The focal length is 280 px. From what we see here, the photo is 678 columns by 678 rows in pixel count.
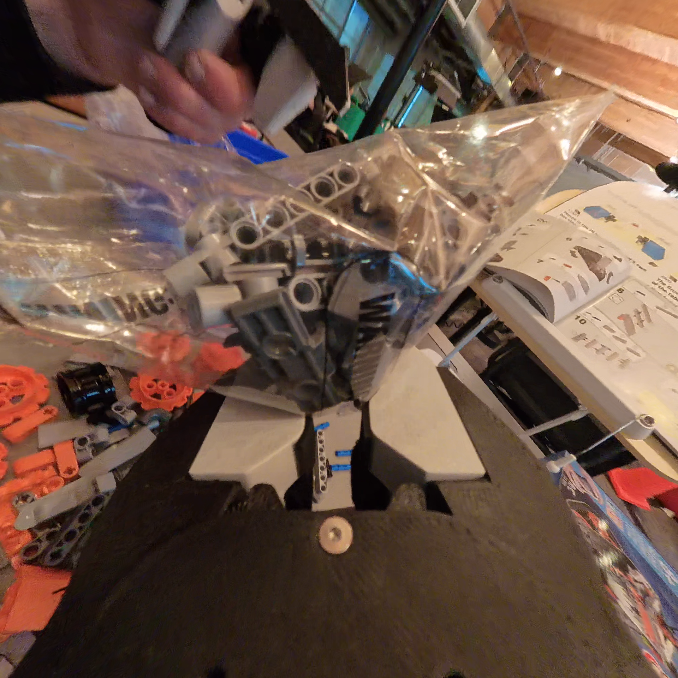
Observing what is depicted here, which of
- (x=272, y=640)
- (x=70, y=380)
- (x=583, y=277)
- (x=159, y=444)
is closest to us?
(x=272, y=640)

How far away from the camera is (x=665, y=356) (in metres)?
0.290

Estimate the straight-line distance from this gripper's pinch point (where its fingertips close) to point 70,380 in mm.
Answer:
170

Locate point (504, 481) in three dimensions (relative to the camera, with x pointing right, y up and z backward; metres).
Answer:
(0.036, -0.031, -0.062)

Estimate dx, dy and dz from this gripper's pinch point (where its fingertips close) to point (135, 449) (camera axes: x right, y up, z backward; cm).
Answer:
(-13.0, -8.5, -2.8)

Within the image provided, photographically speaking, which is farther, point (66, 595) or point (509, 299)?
point (509, 299)

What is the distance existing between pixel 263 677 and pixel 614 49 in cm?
705.6

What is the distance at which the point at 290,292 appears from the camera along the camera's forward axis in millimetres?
55

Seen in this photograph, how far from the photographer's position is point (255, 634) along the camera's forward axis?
39 millimetres

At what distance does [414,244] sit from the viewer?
5.6 centimetres

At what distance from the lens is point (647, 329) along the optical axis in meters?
0.303

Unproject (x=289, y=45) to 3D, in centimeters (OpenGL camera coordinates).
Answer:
(-2.6, 15.2, -14.7)

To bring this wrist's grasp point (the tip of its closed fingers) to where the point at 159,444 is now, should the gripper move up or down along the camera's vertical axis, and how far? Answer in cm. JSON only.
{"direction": "down", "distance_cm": 4.0}

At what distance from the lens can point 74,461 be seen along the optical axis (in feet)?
0.535

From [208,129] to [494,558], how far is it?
0.239 metres

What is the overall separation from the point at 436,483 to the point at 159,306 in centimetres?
6.8

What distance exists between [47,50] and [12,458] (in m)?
0.237

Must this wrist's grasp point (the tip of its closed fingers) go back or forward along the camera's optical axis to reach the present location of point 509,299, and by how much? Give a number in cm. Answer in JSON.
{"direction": "forward", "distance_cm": 17.6}

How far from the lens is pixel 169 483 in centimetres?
6.1

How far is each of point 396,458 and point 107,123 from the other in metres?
0.390

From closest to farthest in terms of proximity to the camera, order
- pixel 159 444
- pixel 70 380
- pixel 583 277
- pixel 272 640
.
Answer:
pixel 272 640 < pixel 159 444 < pixel 70 380 < pixel 583 277

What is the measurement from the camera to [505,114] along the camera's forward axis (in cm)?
6.6

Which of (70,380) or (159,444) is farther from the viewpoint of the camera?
(70,380)

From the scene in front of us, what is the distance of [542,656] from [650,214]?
0.556m

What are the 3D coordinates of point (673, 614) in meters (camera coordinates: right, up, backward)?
(0.342, -0.282, -0.290)

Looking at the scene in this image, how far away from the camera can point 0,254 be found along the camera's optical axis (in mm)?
51

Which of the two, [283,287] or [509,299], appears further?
[509,299]
